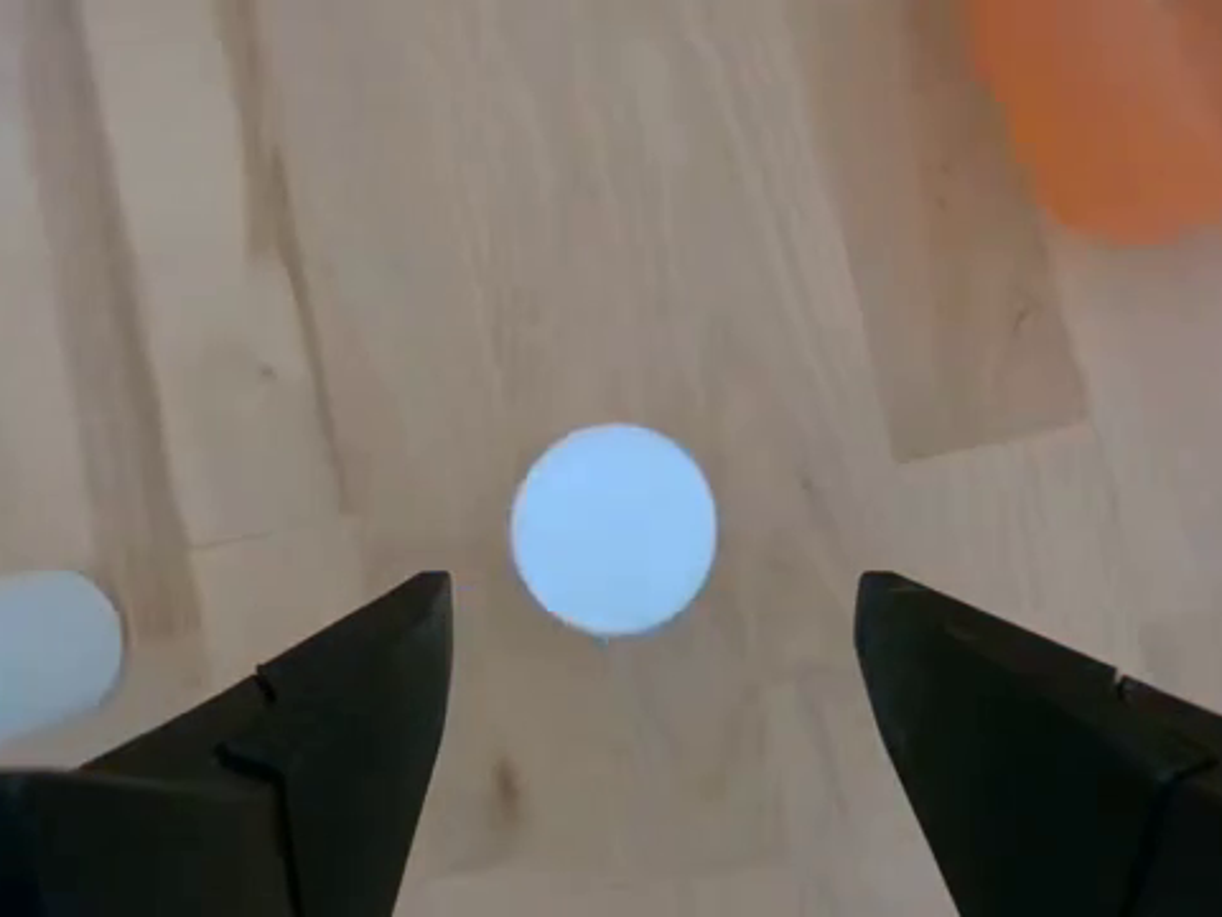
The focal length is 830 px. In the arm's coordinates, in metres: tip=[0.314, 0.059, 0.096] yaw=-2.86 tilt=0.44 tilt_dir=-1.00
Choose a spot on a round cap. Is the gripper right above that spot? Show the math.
Round cap: pixel (614, 500)
Where the gripper would land: (653, 579)
Gap right in the image ≈ -0.007 m
Gap up in the image ≈ 0.013 m
Image right, in the arm's axes = (cos(yaw), sin(yaw)) = (cos(-2.86), sin(-2.86)) = (-0.961, -0.278)
Image up, in the arm's axes = (-sin(yaw), cos(yaw)) = (0.278, -0.961)
Move = gap right × image right + gap up × image up = -0.007 × (-0.961, -0.278) + 0.013 × (0.278, -0.961) = (0.010, -0.011) m
Target = tip + move = (0.314, 0.059) + (0.010, -0.011) = (0.324, 0.048) m
Length of the move = √(0.010² + (-0.011)²) = 0.015 m
Lined up (within 0.02 m)? 0.015 < 0.02, so yes
